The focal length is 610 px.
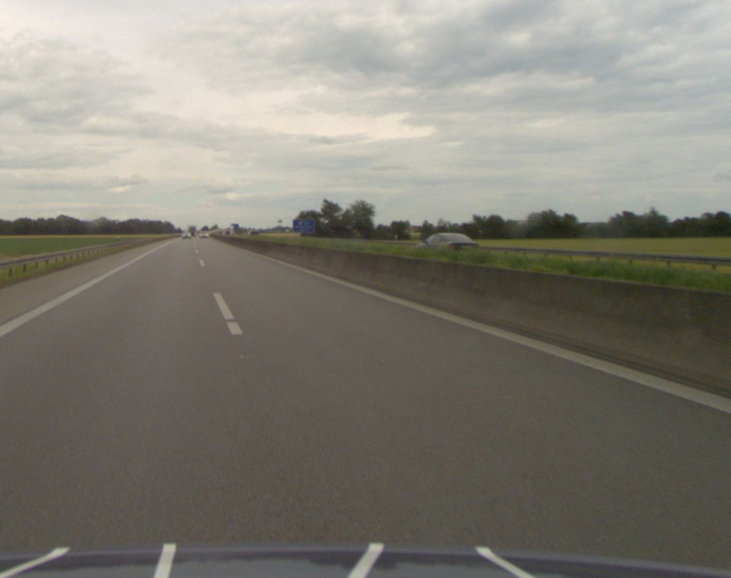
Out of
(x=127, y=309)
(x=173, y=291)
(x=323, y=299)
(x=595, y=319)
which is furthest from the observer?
(x=173, y=291)

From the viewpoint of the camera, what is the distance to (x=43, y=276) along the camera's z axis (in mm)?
20784

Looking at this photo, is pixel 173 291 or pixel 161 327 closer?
pixel 161 327

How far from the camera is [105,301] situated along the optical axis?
13549mm

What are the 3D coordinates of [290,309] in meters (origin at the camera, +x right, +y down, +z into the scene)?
(-1.58, 0.43, 12.63)

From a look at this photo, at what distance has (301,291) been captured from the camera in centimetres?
1623

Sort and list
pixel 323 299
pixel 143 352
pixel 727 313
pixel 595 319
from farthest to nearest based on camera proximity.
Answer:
1. pixel 323 299
2. pixel 595 319
3. pixel 143 352
4. pixel 727 313

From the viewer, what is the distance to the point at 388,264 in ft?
51.9

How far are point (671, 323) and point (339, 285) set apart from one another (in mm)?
10932

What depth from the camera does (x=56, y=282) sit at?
18.7 m

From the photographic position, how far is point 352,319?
1141 cm

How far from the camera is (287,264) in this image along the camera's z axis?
88.3ft

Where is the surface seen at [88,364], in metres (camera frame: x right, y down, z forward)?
(-3.44, 1.01, 7.15)

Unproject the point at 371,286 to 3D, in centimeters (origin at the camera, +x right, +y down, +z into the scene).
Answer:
(-1, -8, 1643)

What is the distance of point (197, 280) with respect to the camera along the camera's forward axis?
63.8ft

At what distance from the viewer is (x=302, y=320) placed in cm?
1120

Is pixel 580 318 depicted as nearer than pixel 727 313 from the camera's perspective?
No

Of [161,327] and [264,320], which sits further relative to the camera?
[264,320]

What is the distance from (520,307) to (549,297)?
71 centimetres

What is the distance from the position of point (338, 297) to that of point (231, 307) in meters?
2.96

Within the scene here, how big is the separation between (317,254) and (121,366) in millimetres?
16655

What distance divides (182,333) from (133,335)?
30.8 inches

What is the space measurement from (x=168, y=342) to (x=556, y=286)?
5.34 meters
